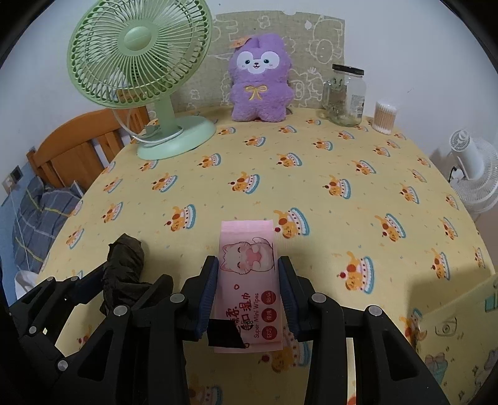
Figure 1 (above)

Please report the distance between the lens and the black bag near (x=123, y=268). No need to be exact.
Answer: Depth: 12 cm.
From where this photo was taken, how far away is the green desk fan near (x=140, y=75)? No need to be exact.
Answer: About 17 cm.
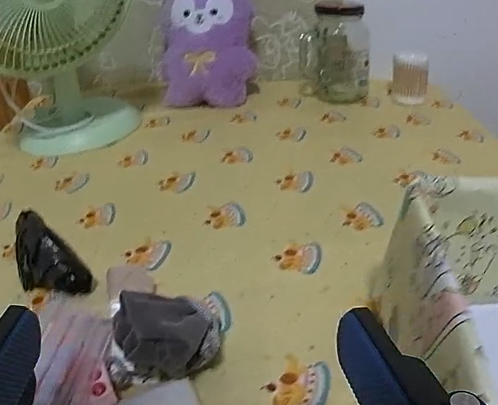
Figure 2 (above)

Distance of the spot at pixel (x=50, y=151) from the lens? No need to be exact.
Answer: That's 51 cm.
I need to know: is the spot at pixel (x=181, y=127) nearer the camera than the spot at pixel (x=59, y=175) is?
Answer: No.
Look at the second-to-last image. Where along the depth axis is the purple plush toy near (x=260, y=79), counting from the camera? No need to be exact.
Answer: Looks like 32 cm.
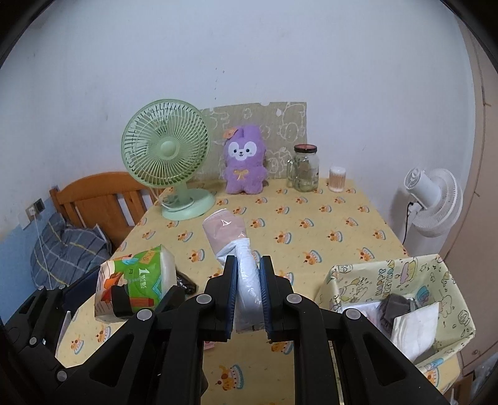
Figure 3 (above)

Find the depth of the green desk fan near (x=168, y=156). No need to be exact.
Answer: That's 38 cm.
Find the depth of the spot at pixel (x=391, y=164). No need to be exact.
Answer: 61 cm from the camera.
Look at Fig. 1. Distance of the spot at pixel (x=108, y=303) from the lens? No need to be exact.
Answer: 9 cm, roughly.
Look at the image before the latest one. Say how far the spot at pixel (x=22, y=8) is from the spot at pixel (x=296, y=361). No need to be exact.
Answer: 41 cm
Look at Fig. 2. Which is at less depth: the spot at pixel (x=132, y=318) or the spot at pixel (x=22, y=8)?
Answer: The closer one is the spot at pixel (x=132, y=318).
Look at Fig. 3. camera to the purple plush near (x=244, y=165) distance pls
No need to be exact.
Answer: 57 cm from the camera.
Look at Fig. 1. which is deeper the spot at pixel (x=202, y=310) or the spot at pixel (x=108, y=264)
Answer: The spot at pixel (x=108, y=264) sits farther back.
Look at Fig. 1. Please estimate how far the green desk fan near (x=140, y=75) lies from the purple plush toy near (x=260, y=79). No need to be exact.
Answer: Roughly 23 cm.
